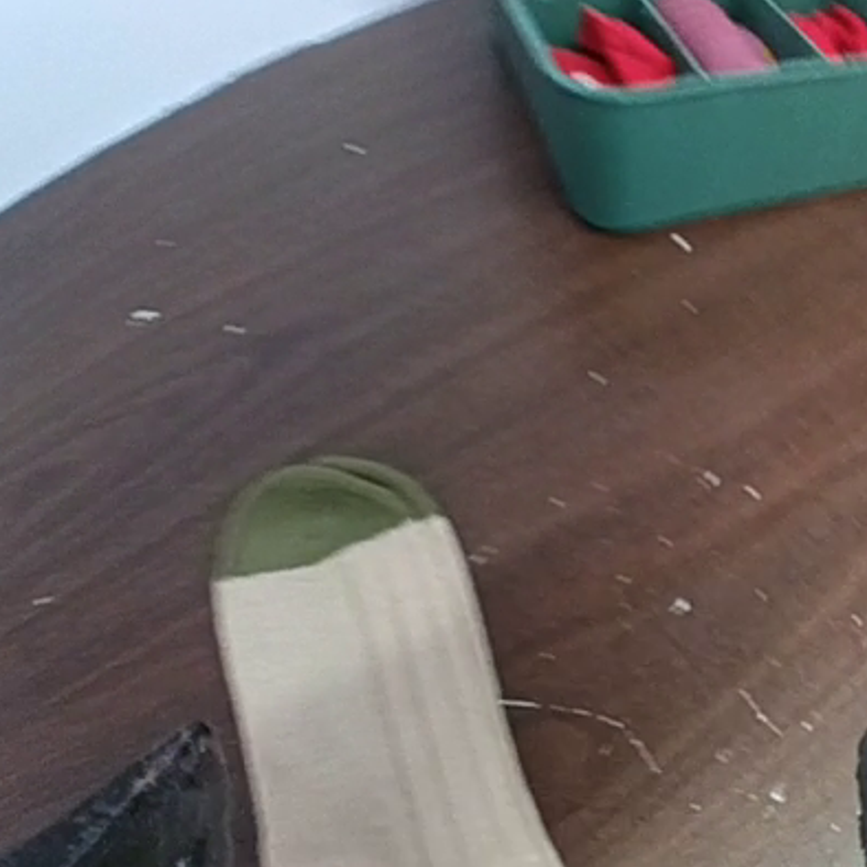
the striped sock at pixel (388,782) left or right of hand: left
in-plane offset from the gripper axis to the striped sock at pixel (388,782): left 5 cm, down 10 cm
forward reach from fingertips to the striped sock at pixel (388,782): 7 cm
